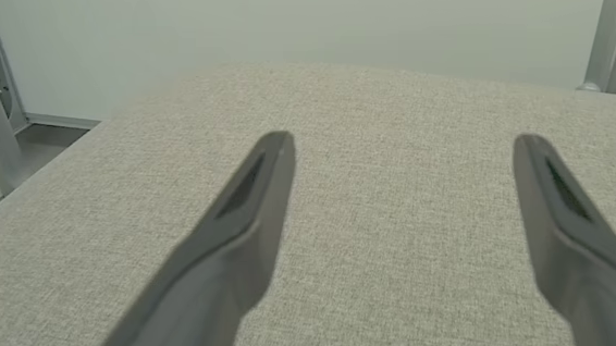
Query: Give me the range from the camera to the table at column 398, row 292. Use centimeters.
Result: approx. 25.9 centimeters
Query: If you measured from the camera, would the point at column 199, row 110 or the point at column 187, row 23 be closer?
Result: the point at column 199, row 110
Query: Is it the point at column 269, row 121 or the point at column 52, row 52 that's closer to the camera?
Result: the point at column 269, row 121
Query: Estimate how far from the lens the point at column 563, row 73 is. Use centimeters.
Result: approx. 72.3 centimeters
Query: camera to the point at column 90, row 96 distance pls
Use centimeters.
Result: approx. 96.6 centimeters
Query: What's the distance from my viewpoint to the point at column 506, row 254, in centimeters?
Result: approx. 27.1 centimeters
